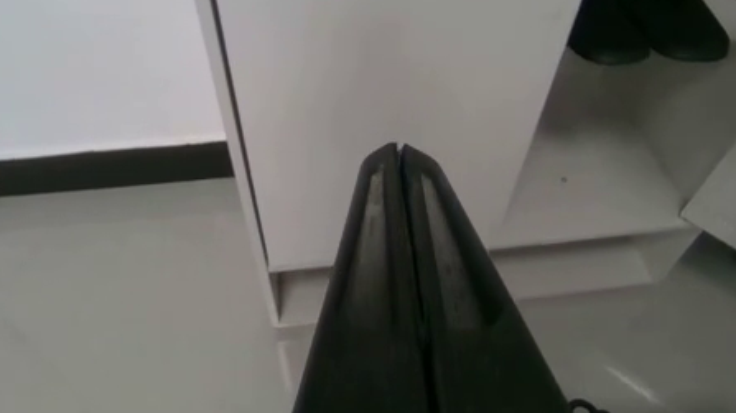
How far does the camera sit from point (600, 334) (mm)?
I'd say 612 mm.
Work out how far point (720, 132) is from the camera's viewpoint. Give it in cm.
I'd say 50.0 cm.
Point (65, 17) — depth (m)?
Point (65, 17) sits about 0.507 m away.
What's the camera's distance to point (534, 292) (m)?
Around 0.628 m.
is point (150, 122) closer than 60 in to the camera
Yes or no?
Yes.
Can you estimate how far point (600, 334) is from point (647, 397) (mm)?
Straight line: 76 mm.
